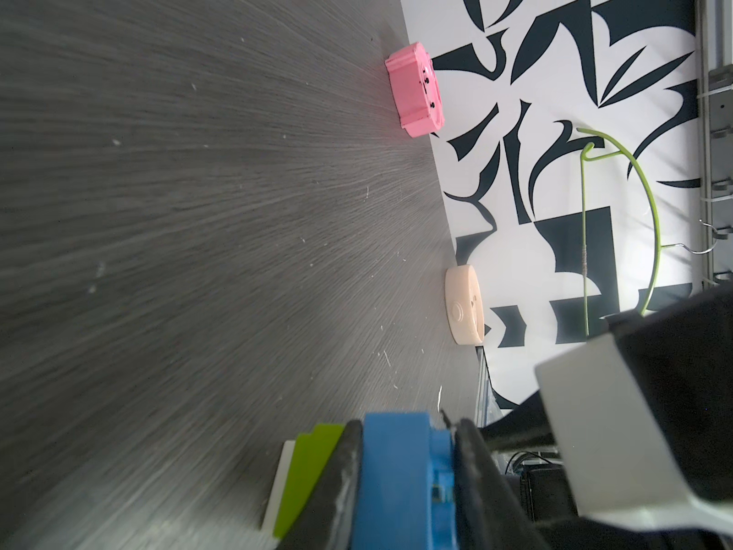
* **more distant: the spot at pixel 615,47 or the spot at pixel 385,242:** The spot at pixel 615,47
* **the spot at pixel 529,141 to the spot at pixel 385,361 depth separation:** 27.8 cm
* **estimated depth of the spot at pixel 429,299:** 39.9 cm
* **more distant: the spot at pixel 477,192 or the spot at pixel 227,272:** The spot at pixel 477,192
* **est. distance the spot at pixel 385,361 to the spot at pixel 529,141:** 50.1 cm
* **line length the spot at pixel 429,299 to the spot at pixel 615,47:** 49.7 cm
